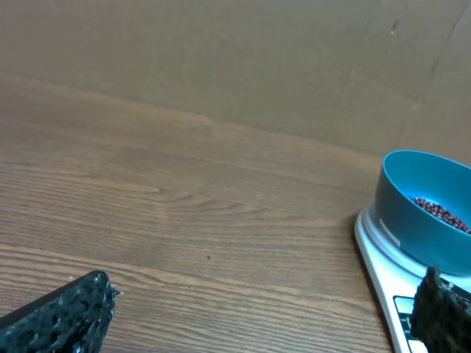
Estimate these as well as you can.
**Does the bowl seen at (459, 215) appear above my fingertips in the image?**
Yes.

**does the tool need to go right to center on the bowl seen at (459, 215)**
Yes.

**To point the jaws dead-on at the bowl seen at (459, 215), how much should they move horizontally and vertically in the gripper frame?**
24.5 cm right, 15.0 cm down.

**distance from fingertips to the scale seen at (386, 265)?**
27.3 cm.

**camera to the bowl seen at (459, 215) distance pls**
40.5 cm.

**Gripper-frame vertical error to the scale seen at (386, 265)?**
15.6 cm down.

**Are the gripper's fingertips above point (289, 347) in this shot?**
Yes.

